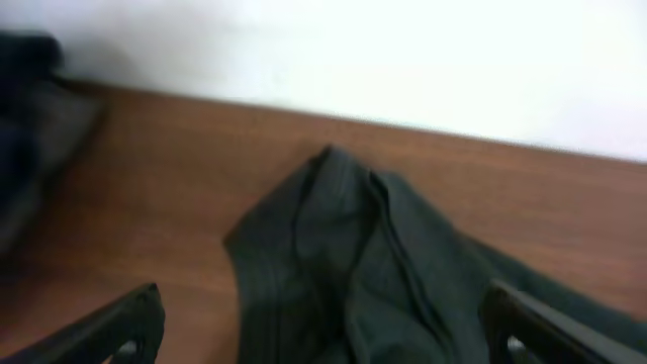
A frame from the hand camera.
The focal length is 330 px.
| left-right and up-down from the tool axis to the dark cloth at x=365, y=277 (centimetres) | 2.4 to the right, 5.7 down |
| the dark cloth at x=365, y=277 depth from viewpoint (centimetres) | 18.4 |
